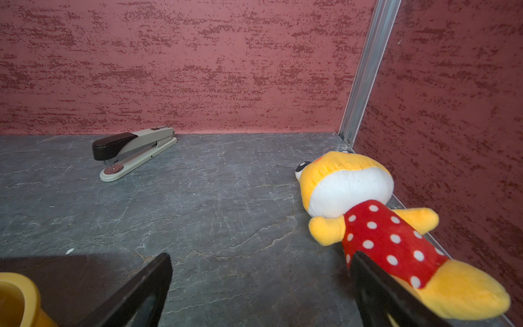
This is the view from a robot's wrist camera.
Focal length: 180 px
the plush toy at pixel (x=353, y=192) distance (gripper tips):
15.7 cm
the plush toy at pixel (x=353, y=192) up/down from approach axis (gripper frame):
down 3.6 cm
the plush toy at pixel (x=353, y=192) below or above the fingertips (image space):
above
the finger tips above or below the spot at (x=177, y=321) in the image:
above
